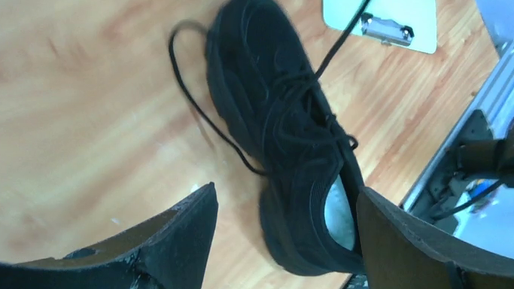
With pixel columns counted from the left edge, is the insole's column minus the centre column positive or negative?
Answer:
positive
Rejecting the object shown lower in the frame, which of the insole or the shoe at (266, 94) would be chosen?
Answer:
the shoe
Seen from the wrist camera, should the robot steer its gripper left or right to approach the insole?
Answer:
right
